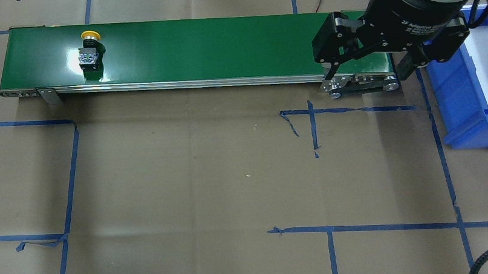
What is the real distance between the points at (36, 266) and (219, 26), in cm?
59.4
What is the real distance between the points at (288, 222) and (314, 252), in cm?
6.7
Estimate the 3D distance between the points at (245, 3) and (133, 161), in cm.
46.0
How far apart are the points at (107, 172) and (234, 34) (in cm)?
38.5
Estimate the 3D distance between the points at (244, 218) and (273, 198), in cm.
6.7
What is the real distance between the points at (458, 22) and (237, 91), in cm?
49.5
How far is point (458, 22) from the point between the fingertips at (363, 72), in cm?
11.9
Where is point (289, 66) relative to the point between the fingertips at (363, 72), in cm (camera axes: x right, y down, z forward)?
-1.6, -5.0, 30.6
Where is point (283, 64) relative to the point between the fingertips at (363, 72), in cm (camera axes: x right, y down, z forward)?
-2.9, -5.4, 30.8
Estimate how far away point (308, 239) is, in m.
0.770
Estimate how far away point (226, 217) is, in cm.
79.7
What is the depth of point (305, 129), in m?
0.862
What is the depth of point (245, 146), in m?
0.855
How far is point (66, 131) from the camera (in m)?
0.889
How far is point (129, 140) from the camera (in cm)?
87.2
